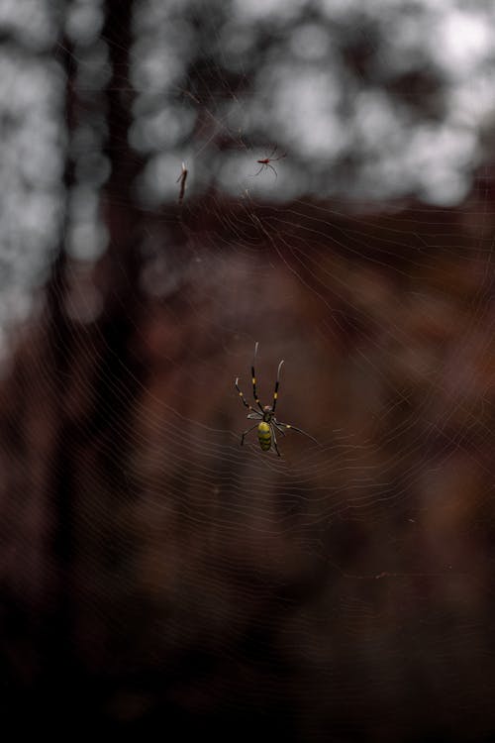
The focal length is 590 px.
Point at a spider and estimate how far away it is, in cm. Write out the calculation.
Pixel: (265, 415)
Endpoints: (255, 344), (279, 456)
Size in pixels = sqrt((279 - 255)^2 + (456 - 344)^2) = 115 px
Real size: about 5.5 cm
Distance from the camera = focal length * real size / size in pixels = 590 * 5.5 / 115 = 28.2 cm
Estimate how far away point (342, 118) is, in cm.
25.4
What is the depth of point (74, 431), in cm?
29.9
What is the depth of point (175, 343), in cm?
28.0
